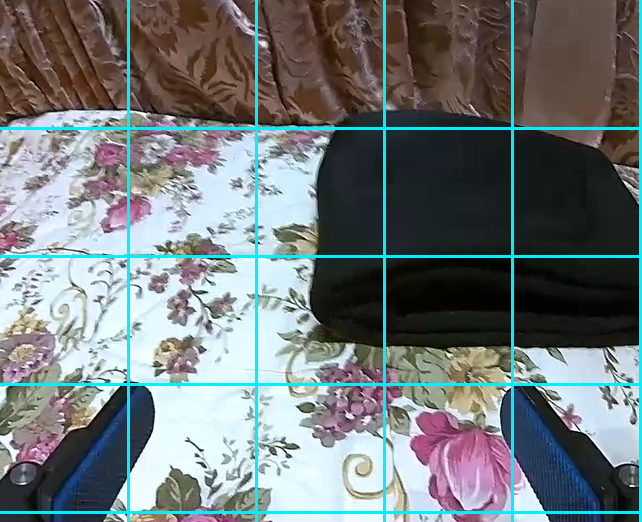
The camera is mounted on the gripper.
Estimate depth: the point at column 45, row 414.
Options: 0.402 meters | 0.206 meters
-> 0.206 meters
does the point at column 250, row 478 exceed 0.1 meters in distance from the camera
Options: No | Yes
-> Yes
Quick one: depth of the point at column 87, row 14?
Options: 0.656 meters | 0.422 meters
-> 0.422 meters
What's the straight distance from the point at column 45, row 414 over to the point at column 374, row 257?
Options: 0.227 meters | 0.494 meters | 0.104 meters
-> 0.227 meters
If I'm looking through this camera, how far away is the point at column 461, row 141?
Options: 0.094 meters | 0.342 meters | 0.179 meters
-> 0.342 meters
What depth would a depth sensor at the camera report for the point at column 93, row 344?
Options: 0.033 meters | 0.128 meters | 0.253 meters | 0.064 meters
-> 0.253 meters
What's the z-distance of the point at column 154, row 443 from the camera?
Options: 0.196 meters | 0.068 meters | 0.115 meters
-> 0.196 meters
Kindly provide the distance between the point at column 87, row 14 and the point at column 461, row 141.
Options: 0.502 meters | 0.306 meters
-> 0.502 meters
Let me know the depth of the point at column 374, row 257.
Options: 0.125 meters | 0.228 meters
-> 0.228 meters
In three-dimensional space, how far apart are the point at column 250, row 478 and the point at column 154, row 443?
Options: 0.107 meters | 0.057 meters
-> 0.057 meters
